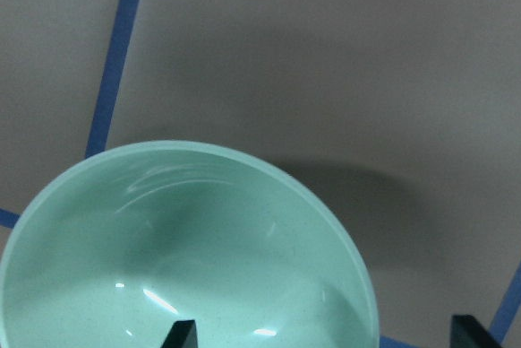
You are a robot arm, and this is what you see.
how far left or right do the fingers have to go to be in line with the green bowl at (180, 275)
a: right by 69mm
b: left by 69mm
b
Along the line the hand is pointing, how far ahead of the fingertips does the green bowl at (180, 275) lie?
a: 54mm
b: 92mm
a
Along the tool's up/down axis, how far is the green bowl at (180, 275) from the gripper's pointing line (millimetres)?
Up by 1mm
